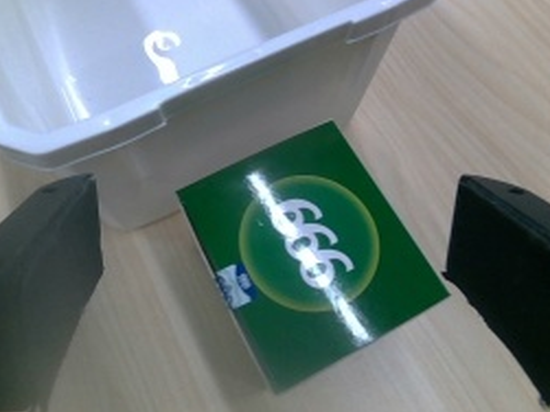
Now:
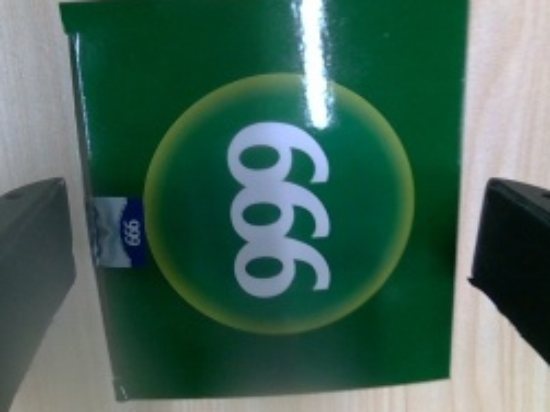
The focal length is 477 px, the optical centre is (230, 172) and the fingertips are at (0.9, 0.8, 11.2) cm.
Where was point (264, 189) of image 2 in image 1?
[296, 231]
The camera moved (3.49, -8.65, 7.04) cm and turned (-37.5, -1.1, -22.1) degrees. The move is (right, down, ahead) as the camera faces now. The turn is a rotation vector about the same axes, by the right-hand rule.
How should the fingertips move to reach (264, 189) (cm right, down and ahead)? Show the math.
Match in image 1: (296, 231)
Lens distortion: small
Corrected for the turn = (296, 231) rotated by (37.5, 1.1, 22.1) degrees = (351, -71)
Shift in y = -71 − 189 = -260 px
Pixels from centre = -71 − 172 = -243 px
Depth = (focal length × move down − pixels from centre × move ahead) ÷ shift = (477 × (-8.65) − (-243) × 7.04) ÷ (-260) = (-4126.05 − (-1710.72)) ÷ (-260) = -2415.33 ÷ (-260) = 9.3 cm
Right of the camera = (x − centre x) × depth ÷ focal length = (264 − 230) × 9.3 ÷ 477 = 0.7 cm
Down from the camera = (y − centre y) × depth ÷ focal length = (189 − 172) × 9.3 ÷ 477 = 0.3 cm
From the fingertips = (right, down, depth) − fingertips = (0.7, 0.3, 9.3) − (0.9, 0.8, 11.2) = (-0.2, -0.5, -1.9) cm
Between the fingers? maybe
